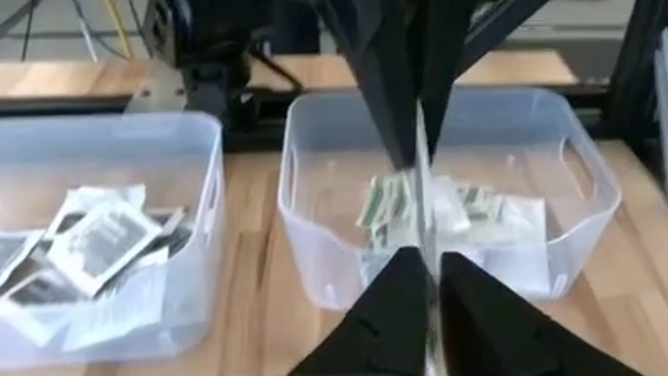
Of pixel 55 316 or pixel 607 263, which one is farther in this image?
pixel 607 263

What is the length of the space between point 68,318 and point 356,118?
0.800 feet

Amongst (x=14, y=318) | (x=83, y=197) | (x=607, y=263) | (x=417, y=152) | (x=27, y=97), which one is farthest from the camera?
(x=27, y=97)

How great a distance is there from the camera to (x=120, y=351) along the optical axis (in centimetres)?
31.6

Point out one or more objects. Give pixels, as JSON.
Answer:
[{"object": "strip", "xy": [424, 208]}]

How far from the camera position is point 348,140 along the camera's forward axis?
1.486 ft

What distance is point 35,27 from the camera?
274.7 cm

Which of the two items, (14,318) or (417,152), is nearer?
(417,152)

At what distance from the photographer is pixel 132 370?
31.4 centimetres

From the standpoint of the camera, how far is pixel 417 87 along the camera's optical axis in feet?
0.50

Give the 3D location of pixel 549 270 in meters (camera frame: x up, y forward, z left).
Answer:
(-0.050, 0.317, -0.132)

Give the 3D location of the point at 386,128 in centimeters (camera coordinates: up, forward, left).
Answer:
(1.7, 15.4, -1.5)

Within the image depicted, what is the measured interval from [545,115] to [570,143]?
0.05 m

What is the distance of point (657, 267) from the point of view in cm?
35.0

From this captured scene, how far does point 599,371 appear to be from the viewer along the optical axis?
59 millimetres

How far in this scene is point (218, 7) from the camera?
39.3cm

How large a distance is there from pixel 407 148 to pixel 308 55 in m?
0.47

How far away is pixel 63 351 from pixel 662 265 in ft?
1.25
